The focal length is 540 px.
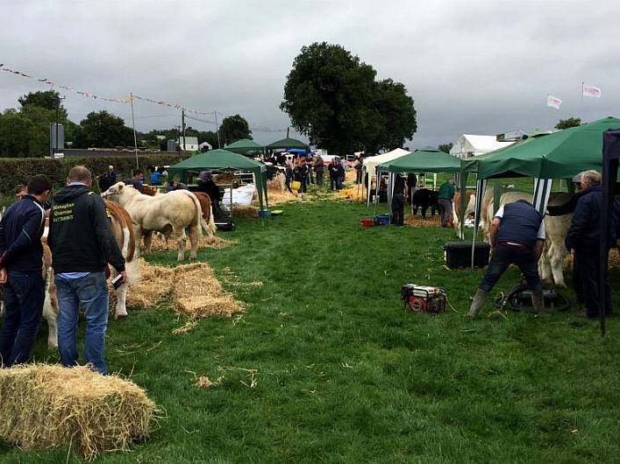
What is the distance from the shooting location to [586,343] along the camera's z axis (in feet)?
20.7

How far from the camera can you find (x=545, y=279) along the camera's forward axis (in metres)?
9.53

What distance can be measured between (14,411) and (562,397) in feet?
15.1

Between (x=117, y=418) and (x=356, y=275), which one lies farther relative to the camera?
(x=356, y=275)

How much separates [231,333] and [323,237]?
8.95m

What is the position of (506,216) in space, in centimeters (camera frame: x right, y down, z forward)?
(261, -20, 716)

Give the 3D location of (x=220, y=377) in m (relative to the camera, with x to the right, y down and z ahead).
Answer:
(-0.91, 1.48, 5.46)

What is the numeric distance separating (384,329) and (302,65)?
60.1 metres

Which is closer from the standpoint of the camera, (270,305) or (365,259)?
(270,305)

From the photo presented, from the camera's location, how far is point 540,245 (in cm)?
707

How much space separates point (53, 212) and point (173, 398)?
6.58ft

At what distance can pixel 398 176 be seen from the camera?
19078 millimetres

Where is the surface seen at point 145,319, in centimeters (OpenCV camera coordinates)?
(-233, 123, 759)

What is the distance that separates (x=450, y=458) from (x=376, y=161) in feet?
79.0

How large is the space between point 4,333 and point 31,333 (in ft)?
1.45

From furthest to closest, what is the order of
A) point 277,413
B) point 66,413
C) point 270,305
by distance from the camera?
point 270,305 → point 277,413 → point 66,413

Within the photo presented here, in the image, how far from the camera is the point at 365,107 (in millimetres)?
64346

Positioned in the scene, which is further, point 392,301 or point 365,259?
point 365,259

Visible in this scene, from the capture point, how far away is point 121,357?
6.11 m

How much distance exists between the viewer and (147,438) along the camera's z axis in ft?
13.8

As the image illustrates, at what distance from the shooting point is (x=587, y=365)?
18.5 ft

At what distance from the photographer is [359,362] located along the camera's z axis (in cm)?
590

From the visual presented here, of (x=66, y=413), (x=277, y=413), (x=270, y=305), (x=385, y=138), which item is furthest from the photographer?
(x=385, y=138)
